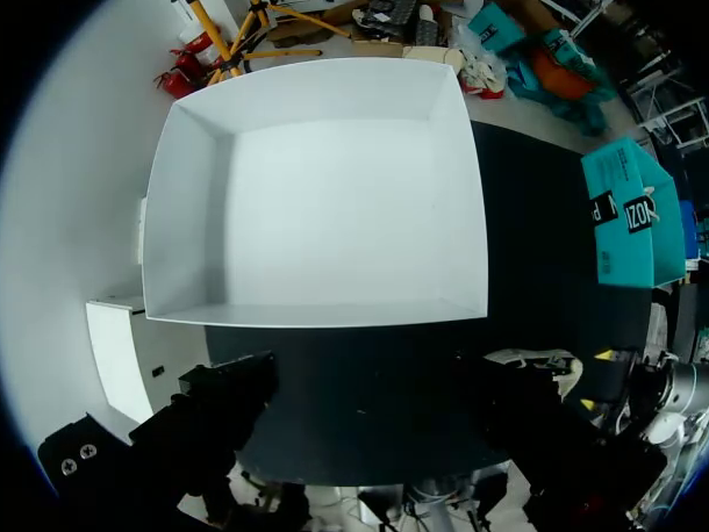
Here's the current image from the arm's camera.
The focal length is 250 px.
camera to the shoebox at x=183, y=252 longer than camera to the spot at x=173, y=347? Nope
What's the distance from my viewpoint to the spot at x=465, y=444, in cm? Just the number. 33.4
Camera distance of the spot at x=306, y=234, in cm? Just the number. 34.8
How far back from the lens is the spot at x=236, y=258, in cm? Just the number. 35.2
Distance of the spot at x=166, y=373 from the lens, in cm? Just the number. 66.7
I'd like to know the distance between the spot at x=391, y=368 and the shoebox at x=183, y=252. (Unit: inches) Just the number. 13.9
